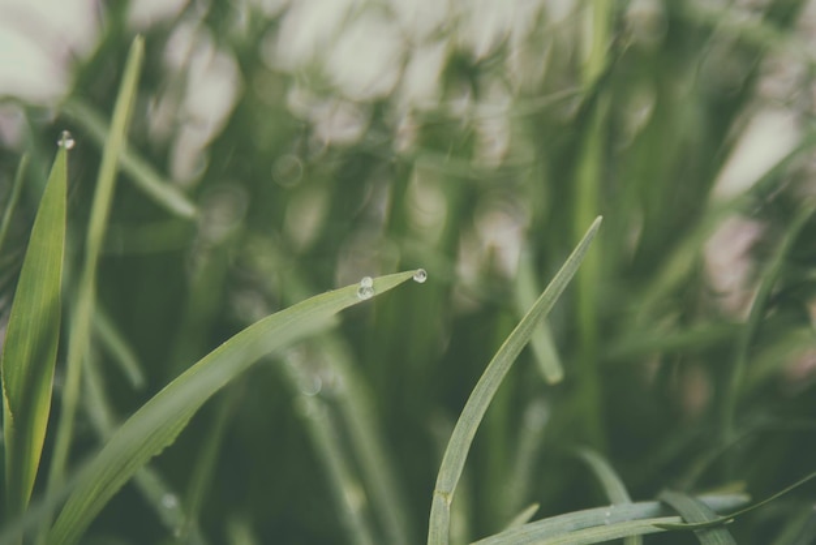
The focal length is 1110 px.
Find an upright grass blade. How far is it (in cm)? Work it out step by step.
Position in the image: (91, 260)
Endpoints: (41, 537), (138, 37)
Apparent size = sqrt((138 - 41)^2 + (537 - 37)^2) = 509 px
Real size: about 8.5 cm
Distance = focal length * real size / apparent size = 1110 * 8.5 / 509 = 18.5 cm
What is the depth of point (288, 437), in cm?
27.6
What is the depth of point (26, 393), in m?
0.168
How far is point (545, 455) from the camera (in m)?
0.258
